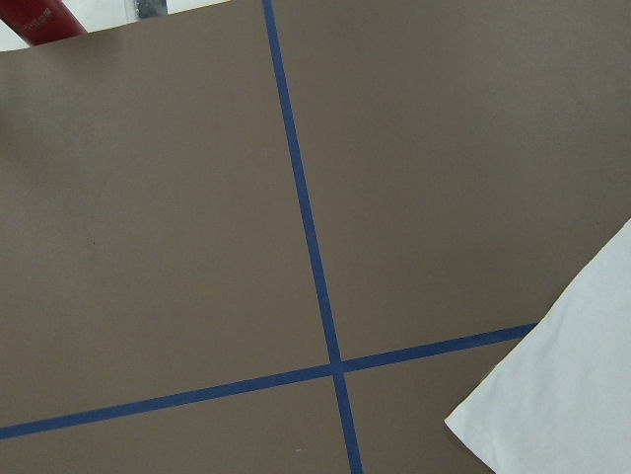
Query: does the white cuff seen at <562, 385> exceed 530 mm in distance from the camera
Result: No
Query: The point at <195, 416> is less than 200 mm from camera, true?
Result: No
Query: Judge whether the point at <378, 224> lies more than 700 mm away from the camera.
Result: No
Query: What distance separates the point at <549, 362> from the camera? A rough figure will do. Tell me briefly.
Result: Approximately 387 mm.
Query: Let me know the depth of the point at <595, 318>. A rough figure will do. Answer in a sentence.
Result: I'd say 393 mm.
Query: Depth reading at the point at <448, 125>? A rough figure will do. Answer in a sentence.
Result: It's about 439 mm away.
